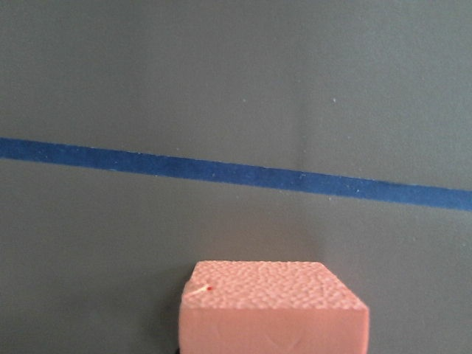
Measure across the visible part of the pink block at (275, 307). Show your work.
True size ≈ 5.7 cm
Edges: (180, 307), (366, 307)
Size in pixels = 366 - 180 = 186 px
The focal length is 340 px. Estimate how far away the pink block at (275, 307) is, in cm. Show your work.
Distance from the camera = focal length · true size / size in pixels = 340 · 5.7 / 186 = 10.4 cm
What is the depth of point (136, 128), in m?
0.15
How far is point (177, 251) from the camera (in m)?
0.15
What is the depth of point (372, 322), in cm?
15.7
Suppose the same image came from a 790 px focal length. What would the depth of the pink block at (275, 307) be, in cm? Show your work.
Distance from the camera = focal length · true size / size in pixels = 790 · 5.7 / 186 = 24.2 cm
